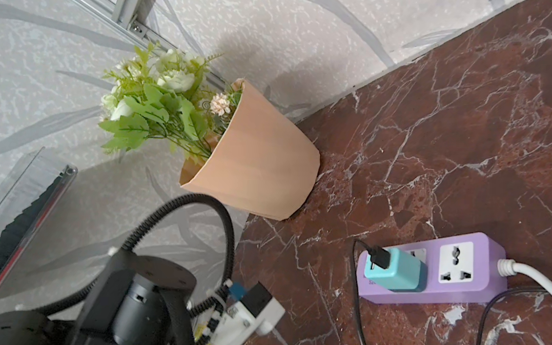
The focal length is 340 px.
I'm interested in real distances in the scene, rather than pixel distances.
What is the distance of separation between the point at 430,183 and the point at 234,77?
56.9 centimetres

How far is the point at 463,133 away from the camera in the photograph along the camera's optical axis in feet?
1.245

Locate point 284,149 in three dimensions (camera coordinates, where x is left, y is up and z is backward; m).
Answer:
(-0.018, 0.035, -0.580)

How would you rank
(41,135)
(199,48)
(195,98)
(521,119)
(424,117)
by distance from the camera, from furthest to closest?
1. (199,48)
2. (41,135)
3. (195,98)
4. (424,117)
5. (521,119)

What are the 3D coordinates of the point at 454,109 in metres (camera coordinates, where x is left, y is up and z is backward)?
(-0.229, 0.076, -0.409)

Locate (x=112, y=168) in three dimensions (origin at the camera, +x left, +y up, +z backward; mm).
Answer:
(312, 7, -765)

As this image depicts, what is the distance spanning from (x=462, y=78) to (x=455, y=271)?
10.20 inches

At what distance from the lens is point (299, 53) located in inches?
27.11

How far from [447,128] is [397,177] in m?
0.088

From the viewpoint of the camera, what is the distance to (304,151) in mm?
609

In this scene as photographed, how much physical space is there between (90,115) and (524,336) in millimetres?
791

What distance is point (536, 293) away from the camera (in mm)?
242

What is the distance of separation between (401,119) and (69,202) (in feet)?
2.009

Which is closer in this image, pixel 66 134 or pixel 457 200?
pixel 457 200

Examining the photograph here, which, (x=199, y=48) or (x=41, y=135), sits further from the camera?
(x=199, y=48)

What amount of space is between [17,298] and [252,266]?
377 mm

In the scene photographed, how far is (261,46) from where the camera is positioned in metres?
0.720

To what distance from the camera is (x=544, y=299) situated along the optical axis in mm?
236

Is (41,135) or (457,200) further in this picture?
(41,135)

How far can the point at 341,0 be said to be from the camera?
1.813ft

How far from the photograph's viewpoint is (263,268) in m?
0.643

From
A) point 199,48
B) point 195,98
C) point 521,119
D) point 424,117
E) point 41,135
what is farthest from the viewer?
point 199,48

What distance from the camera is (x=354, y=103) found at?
2.073ft
